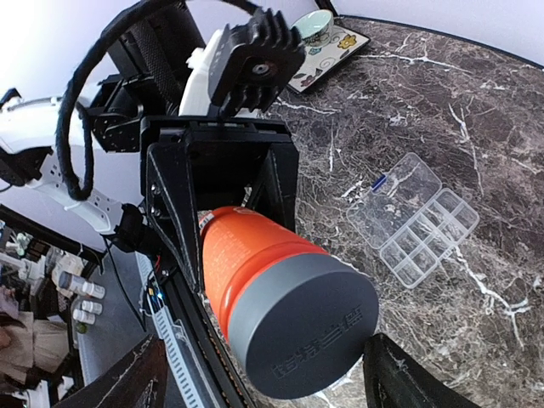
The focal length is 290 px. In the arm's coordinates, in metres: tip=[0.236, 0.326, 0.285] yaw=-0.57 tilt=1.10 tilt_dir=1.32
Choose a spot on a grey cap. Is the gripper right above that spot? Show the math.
Grey cap: at (303, 322)
Going straight down, the gripper lands at: (265, 352)
Offset right in the picture ≈ 0.020 m
Offset up in the picture ≈ 0.007 m
Picture right, in the arm's axes = (cos(yaw), sin(yaw)) = (cos(-0.57), sin(-0.57)) = (0.842, -0.540)
Picture up, in the arm's axes = (-sin(yaw), cos(yaw)) = (0.540, 0.842)
Move = offset right × picture right + offset up × picture up = 0.020 × (0.842, -0.540) + 0.007 × (0.540, 0.842) = (0.021, -0.005) m
New position = tip + move = (0.236, 0.326) + (0.021, -0.005) = (0.257, 0.321) m
Distance to move = √(0.021² + (-0.005)²) = 0.022 m
Lined up (within 0.02 m)? 0.022 ≥ 0.02, so no
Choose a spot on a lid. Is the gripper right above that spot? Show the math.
Lid: at (405, 189)
Going straight down, the gripper lands at: (265, 352)
Offset right in the picture ≈ 0.060 m
Offset up in the picture ≈ 0.213 m
Picture right, in the arm's axes = (cos(yaw), sin(yaw)) = (cos(-0.57), sin(-0.57)) = (0.842, -0.540)
Picture up, in the arm's axes = (-sin(yaw), cos(yaw)) = (0.540, 0.842)
Move = offset right × picture right + offset up × picture up = 0.060 × (0.842, -0.540) + 0.213 × (0.540, 0.842) = (0.166, 0.147) m
New position = tip + move = (0.236, 0.326) + (0.166, 0.147) = (0.402, 0.473) m
Distance to move = √(0.166² + 0.147²) = 0.222 m
Lined up (within 0.02 m)? 0.222 ≥ 0.02, so no
